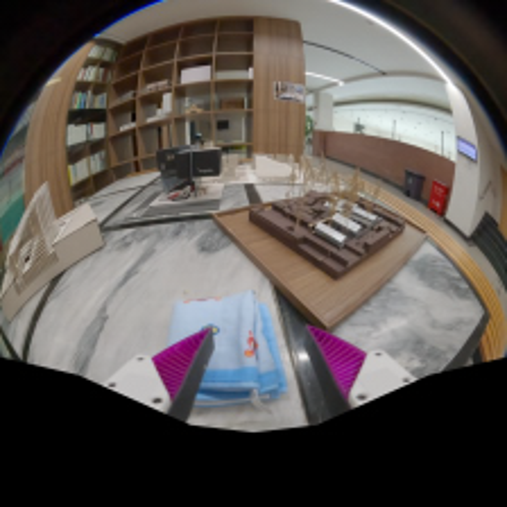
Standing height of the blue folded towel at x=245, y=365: 4.5 centimetres
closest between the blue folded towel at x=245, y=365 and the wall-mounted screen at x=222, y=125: the blue folded towel
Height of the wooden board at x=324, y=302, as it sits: 1.9 centimetres
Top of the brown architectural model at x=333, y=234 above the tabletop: 5.0 centimetres
